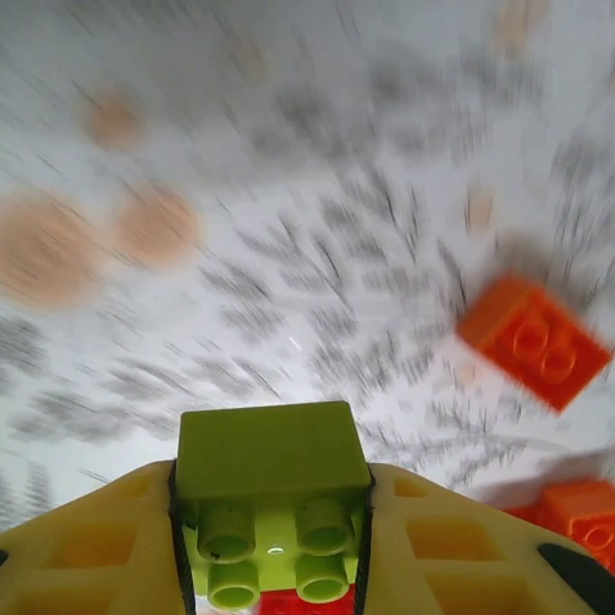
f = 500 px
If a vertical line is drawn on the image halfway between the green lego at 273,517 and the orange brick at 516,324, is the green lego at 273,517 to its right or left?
Left.
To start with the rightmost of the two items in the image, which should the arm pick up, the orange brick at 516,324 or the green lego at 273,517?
The orange brick.
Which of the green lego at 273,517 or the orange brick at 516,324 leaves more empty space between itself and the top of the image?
The green lego.
